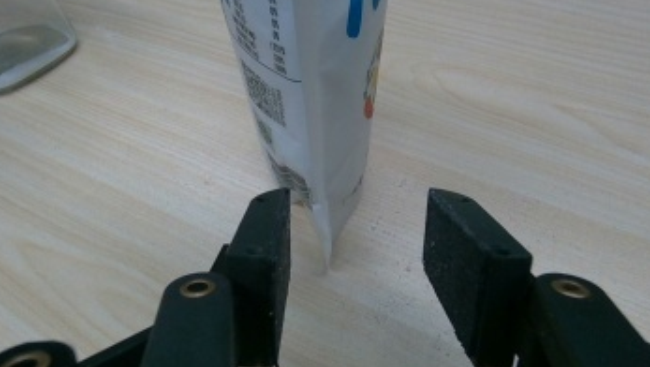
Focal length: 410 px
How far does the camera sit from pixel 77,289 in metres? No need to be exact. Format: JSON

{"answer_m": 0.17}

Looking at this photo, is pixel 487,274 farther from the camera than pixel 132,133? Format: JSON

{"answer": false}

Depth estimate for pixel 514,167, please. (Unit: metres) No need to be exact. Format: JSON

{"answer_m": 0.20}

